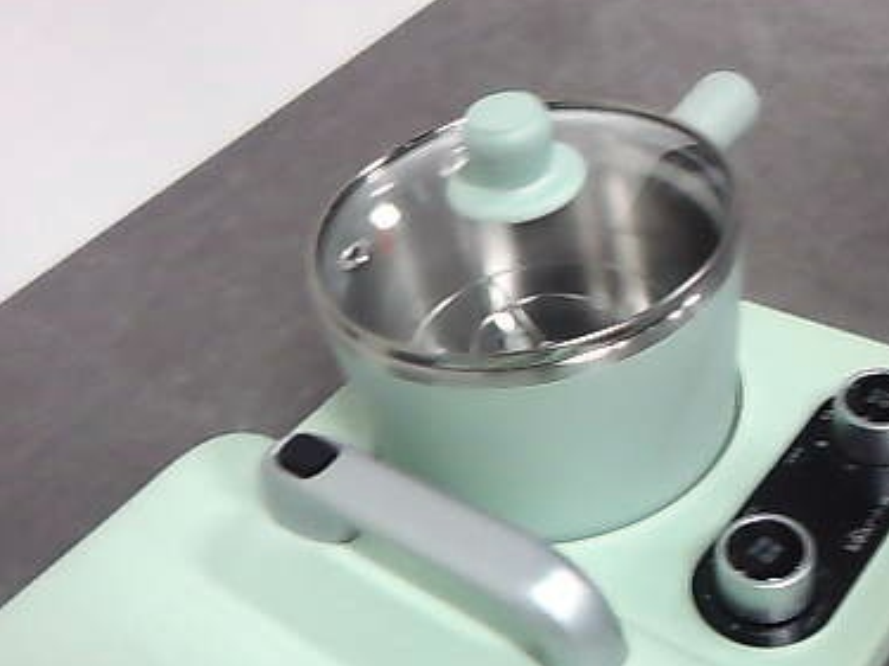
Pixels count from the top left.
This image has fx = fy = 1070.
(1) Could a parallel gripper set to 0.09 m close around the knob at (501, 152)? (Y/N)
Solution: Y
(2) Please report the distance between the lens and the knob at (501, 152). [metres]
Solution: 0.359
